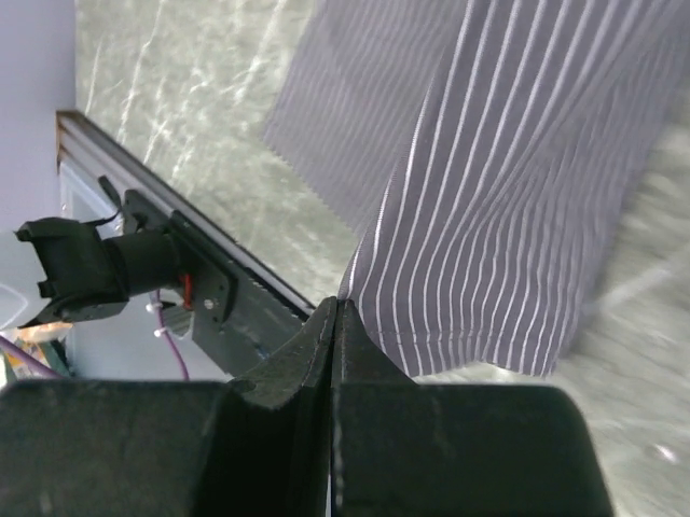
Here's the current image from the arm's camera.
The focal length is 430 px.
the spot at x=297, y=50 vs the spot at x=429, y=32 closest: the spot at x=429, y=32
measured distance the spot at x=244, y=37 to the spot at x=429, y=32: 165 mm
the spot at x=37, y=60 depth (from camera): 512 mm
extra camera distance the spot at x=346, y=149 compared to the spot at x=651, y=198: 101 mm
camera range to the spot at x=279, y=257: 365 mm
